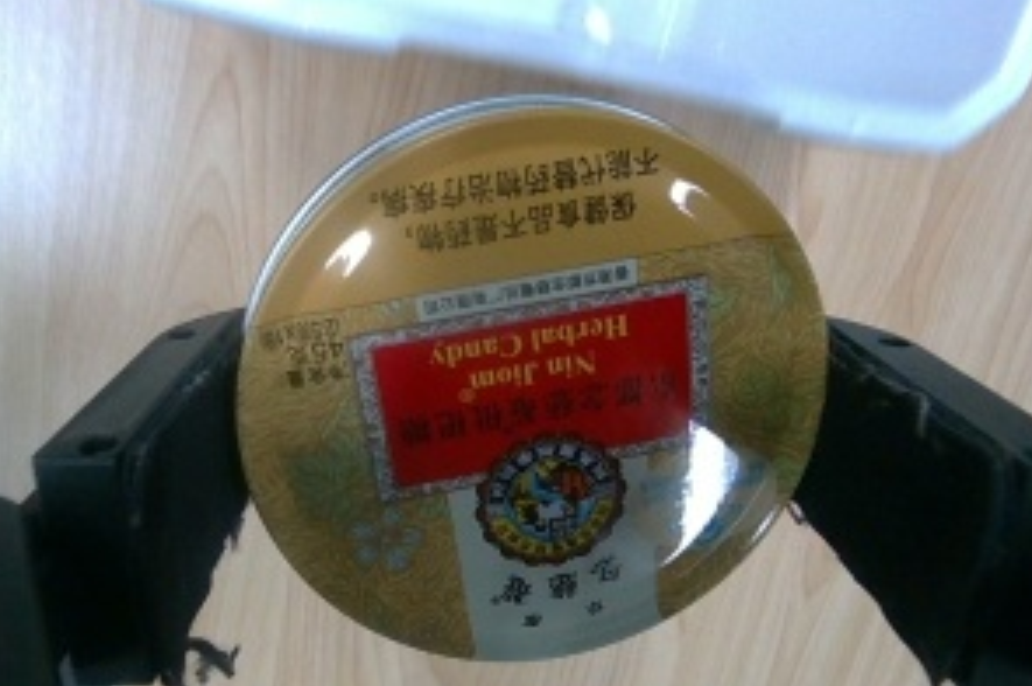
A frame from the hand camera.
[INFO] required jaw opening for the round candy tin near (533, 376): 6.5 centimetres
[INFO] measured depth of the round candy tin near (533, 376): 8.1 centimetres
